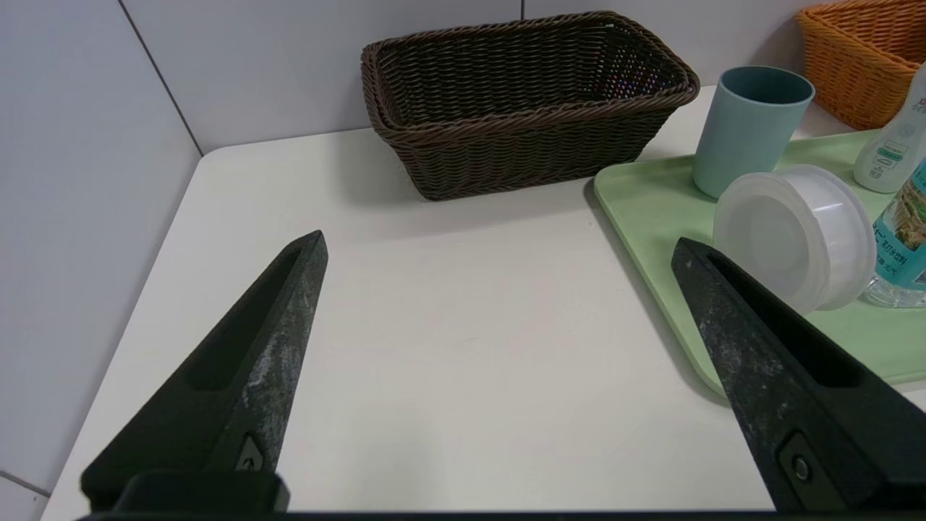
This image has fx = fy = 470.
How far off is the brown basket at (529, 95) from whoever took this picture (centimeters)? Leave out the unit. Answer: 56.0
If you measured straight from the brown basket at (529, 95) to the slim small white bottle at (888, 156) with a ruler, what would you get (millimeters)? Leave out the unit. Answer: 353
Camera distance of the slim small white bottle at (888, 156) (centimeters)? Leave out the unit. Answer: 41.5
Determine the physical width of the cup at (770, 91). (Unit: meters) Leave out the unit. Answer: 0.070
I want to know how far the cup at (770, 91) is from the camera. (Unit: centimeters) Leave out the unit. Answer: 40.6
